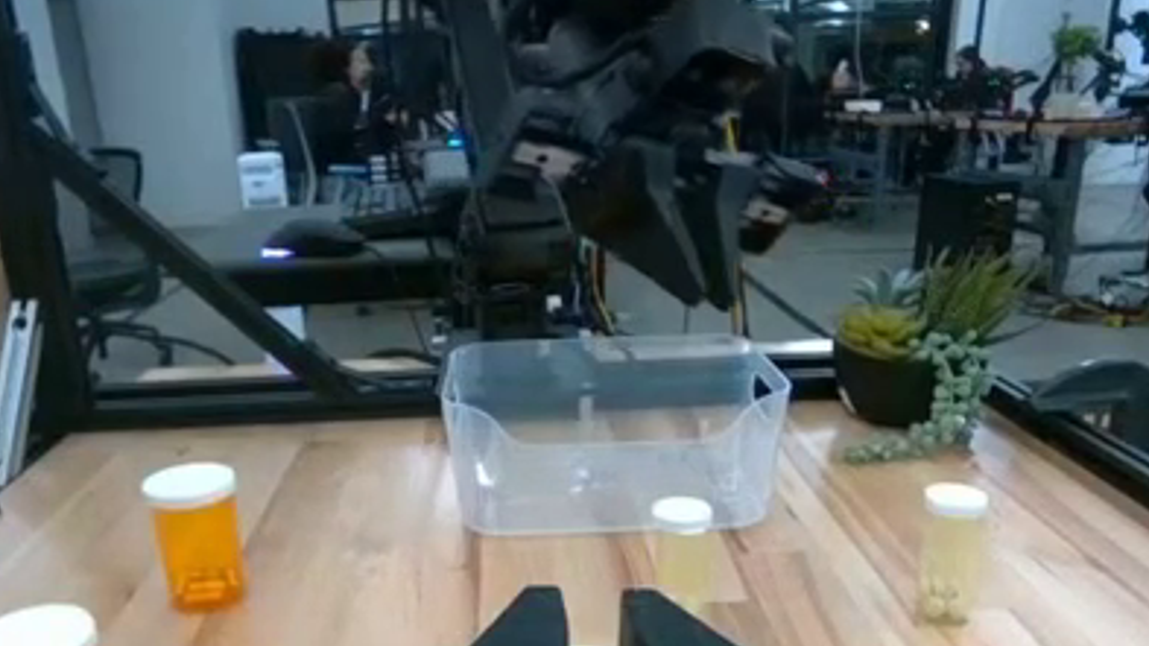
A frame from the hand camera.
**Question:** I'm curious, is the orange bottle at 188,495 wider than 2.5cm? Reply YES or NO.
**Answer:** YES.

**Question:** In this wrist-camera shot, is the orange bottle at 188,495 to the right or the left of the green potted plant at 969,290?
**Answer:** Left.

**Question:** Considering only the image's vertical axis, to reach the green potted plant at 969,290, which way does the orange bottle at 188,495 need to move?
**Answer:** Up.

